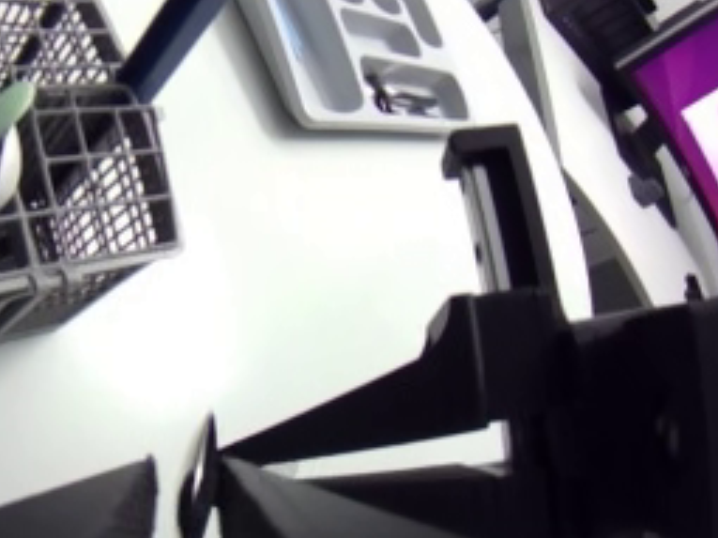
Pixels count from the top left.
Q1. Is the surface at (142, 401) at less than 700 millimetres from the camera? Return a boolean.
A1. True

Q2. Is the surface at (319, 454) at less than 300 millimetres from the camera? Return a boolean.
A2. True

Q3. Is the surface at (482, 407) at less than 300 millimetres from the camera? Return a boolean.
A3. True

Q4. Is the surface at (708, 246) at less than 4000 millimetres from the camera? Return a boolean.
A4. True

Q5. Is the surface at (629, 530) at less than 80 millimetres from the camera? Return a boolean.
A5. False

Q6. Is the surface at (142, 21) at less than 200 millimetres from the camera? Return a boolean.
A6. False

